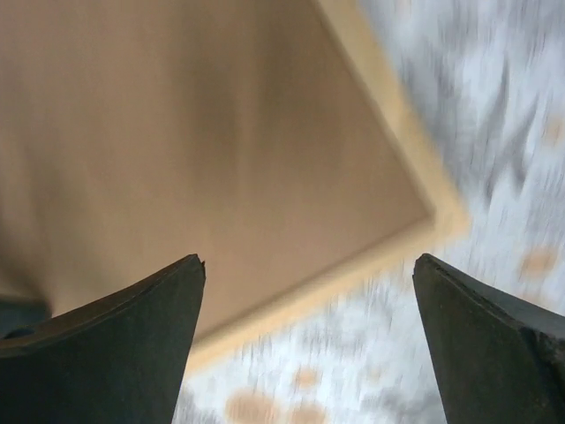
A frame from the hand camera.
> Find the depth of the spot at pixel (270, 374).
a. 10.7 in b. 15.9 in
a. 10.7 in
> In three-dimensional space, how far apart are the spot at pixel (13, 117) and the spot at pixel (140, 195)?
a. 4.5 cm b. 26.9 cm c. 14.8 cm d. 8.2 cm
d. 8.2 cm
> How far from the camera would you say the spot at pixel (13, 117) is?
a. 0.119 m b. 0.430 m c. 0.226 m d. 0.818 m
c. 0.226 m
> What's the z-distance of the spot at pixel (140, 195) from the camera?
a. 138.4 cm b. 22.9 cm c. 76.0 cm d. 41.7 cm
b. 22.9 cm
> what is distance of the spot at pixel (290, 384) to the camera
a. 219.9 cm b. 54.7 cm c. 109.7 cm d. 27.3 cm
d. 27.3 cm
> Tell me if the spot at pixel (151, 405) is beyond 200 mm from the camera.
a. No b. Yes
a. No
